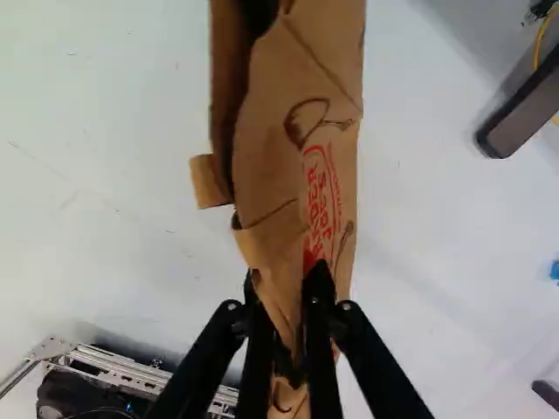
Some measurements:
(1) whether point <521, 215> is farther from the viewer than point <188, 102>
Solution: Yes.
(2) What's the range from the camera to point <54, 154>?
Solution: 37.1 centimetres.
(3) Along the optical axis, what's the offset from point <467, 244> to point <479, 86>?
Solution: -9.3 centimetres.
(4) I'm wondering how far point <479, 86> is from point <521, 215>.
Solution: 28.6 centimetres.
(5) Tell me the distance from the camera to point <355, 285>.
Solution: 47.1 centimetres.
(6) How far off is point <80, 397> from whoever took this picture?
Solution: 38.8 centimetres.
